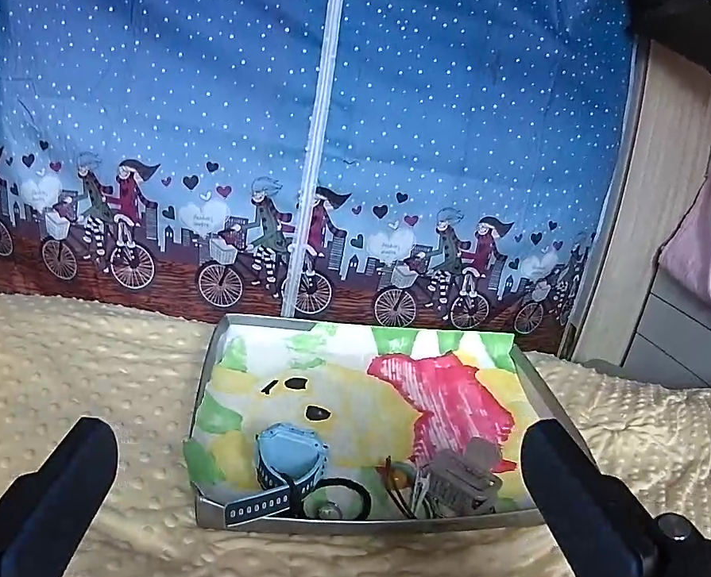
pixel column 572, row 375 compared to the curtain located at column 312, row 50, nearer: pixel column 572, row 375
nearer to lens (pixel column 412, row 74 / pixel column 631, row 109): pixel column 412, row 74
pixel column 585, row 115 depth from viewpoint: 98 cm
